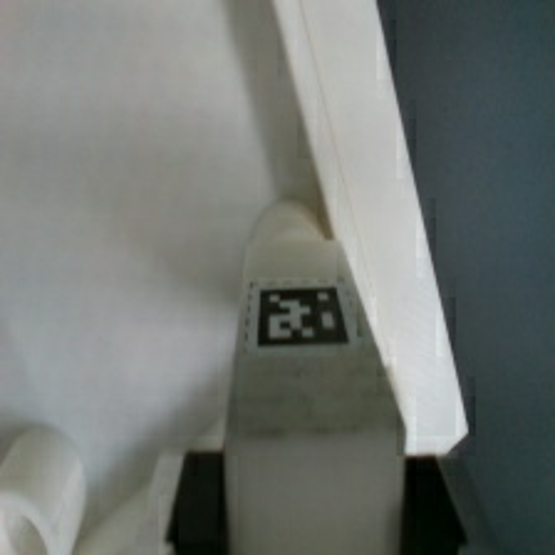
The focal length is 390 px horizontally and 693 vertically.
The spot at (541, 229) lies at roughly 165 millimetres from the camera.
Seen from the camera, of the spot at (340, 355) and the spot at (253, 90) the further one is the spot at (253, 90).
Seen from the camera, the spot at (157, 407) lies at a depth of 167 millimetres.
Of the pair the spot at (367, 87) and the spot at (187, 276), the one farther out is the spot at (187, 276).
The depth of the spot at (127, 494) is 173 millimetres.
